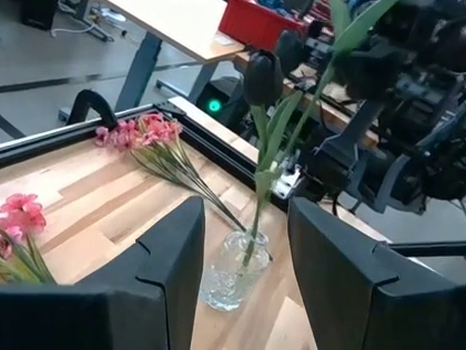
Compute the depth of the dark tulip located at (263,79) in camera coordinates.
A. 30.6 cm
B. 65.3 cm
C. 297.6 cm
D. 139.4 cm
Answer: A
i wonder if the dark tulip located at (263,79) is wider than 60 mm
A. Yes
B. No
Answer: B
